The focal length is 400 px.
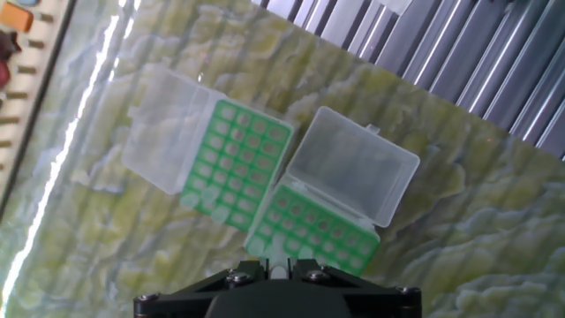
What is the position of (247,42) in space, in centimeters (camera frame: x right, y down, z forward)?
(-5.0, -14.9, 52.8)

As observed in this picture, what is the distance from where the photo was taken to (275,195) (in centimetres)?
42.1

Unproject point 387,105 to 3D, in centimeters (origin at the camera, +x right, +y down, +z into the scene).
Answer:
(13.6, -6.6, 52.7)

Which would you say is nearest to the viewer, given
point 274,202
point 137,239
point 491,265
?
point 274,202

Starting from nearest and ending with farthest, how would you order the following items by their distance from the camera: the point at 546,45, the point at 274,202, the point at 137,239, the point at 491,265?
the point at 274,202 < the point at 546,45 < the point at 491,265 < the point at 137,239

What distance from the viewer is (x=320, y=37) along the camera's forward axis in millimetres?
520

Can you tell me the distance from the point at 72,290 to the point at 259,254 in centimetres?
35.6

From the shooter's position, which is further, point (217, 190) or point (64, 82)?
point (64, 82)

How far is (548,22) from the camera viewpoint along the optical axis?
1.636ft

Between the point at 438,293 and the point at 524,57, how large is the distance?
0.334 meters

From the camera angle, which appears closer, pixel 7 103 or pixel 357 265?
pixel 357 265

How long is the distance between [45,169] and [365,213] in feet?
1.518

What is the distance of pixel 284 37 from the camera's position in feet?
1.716

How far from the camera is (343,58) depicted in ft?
1.710

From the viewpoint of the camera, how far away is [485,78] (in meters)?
0.515

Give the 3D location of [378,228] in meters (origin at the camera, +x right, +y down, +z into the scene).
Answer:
(0.129, 0.101, 0.555)

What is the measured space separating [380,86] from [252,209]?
0.240 metres

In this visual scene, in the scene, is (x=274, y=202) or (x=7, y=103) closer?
(x=274, y=202)

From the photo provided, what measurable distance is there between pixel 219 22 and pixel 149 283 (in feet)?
1.273

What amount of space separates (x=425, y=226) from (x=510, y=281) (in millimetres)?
139

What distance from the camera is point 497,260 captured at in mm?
548

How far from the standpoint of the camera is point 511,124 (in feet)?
1.711

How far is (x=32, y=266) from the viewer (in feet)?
1.989
